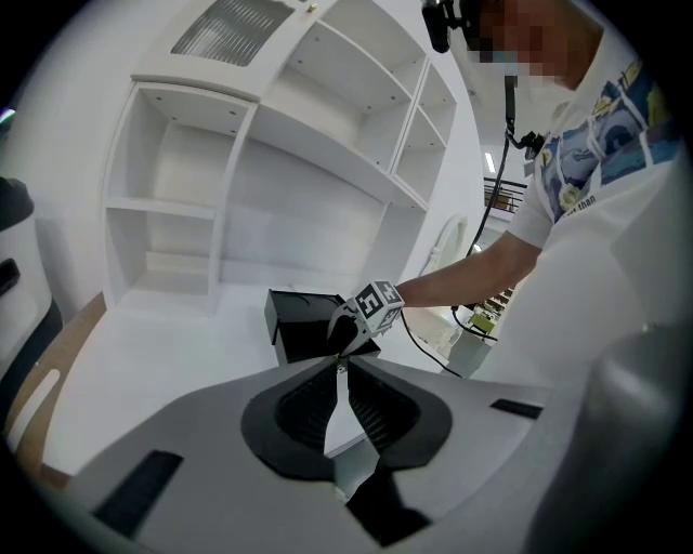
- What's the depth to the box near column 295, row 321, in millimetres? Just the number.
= 355
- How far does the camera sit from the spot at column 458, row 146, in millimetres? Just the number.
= 832
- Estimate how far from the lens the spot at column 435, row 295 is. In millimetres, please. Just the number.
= 311
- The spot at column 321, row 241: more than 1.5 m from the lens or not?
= no
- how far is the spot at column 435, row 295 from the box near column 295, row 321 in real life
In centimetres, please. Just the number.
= 31.0
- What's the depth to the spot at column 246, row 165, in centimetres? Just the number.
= 40.7
